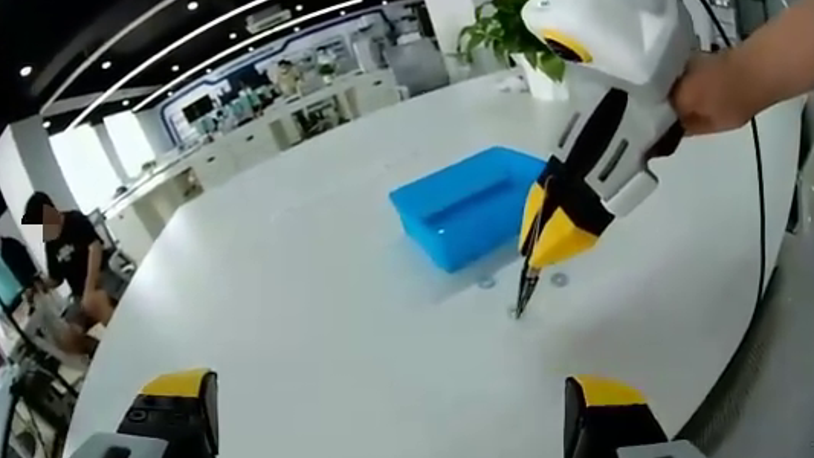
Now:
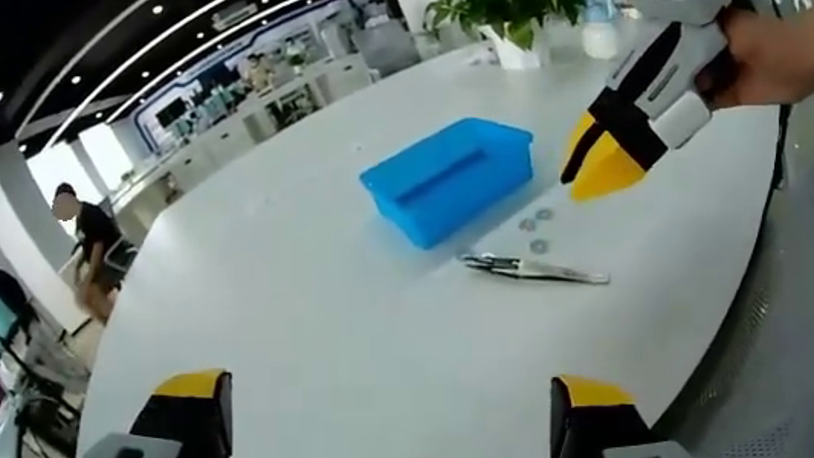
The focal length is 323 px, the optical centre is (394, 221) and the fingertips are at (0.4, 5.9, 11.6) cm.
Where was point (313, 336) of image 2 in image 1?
[329, 348]
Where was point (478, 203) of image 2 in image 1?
[503, 232]
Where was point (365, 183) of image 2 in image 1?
[393, 202]
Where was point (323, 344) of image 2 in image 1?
[338, 356]
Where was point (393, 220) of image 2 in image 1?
[418, 241]
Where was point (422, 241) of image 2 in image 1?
[445, 265]
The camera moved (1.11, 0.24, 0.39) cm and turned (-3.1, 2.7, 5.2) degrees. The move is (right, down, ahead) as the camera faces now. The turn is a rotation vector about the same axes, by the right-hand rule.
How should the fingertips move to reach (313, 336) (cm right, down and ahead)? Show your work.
Match in image 1: (329, 348)
Lens distortion: too large to triangulate
Depth ≈ 27.7 cm
Right of the camera ≈ -7.4 cm
Down from the camera ≈ 10.6 cm
From the fingertips = (right, down, depth) - fingertips = (-7.4, 10.6, 27.7) - (0.4, 5.9, 11.6) = (-7.8, 4.7, 16.1) cm
Between the fingers? no
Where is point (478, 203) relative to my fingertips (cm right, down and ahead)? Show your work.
Match in image 1: (503, 232)
Lens distortion: small
With the camera's turn undone = (503, 232) rotated by (3.1, -2.7, -5.2) degrees = (486, 205)
Parallax in x = 486 - 478 = 8 px, too small to triangulate
Depth ≈ 31.6 cm
Right of the camera ≈ 8.5 cm
Down from the camera ≈ -1.8 cm
From the fingertips = (right, down, depth) - fingertips = (8.5, -1.8, 31.6) - (0.4, 5.9, 11.6) = (8.1, -7.7, 20.0) cm
Between the fingers? no
